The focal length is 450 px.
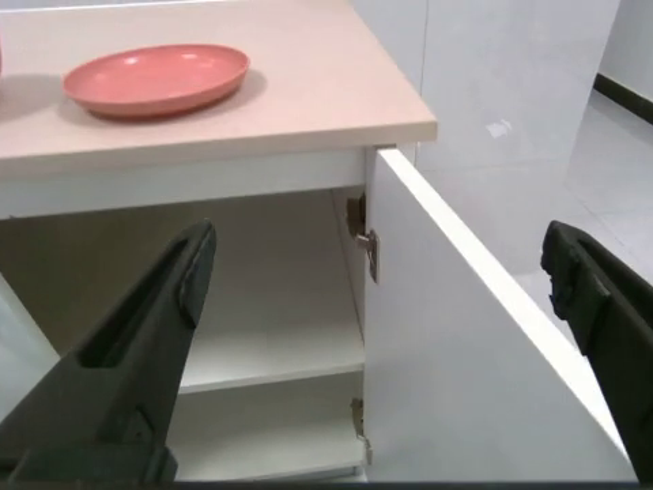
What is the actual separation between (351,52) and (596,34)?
718 millimetres

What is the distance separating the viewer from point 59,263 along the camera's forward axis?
0.79m

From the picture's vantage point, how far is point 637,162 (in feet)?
5.16

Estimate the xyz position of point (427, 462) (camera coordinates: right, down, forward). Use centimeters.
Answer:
(9.5, 20.5, 41.2)

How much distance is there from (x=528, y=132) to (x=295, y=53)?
75.7 centimetres

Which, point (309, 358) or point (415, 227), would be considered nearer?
point (415, 227)

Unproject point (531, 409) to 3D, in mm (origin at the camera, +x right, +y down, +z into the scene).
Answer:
(108, 87, 228)

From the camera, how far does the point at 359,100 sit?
0.40 meters

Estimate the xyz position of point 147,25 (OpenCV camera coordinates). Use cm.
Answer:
(-26.8, -33.0, 67.8)

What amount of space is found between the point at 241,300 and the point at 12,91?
39.0cm

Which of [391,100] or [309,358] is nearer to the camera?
[391,100]

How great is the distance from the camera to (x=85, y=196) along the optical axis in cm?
38.5

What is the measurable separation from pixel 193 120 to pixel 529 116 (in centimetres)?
90.3

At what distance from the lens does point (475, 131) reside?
1047 mm

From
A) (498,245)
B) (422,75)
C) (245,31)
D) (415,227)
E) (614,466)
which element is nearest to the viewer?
(614,466)

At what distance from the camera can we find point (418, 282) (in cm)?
34.4

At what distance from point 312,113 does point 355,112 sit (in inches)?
1.46

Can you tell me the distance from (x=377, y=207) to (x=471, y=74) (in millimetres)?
702

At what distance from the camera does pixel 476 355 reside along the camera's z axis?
27.4 centimetres

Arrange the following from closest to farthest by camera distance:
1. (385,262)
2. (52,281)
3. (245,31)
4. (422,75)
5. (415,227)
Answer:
1. (415,227)
2. (385,262)
3. (245,31)
4. (52,281)
5. (422,75)

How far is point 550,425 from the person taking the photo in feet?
0.70

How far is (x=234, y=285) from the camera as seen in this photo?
73.5cm
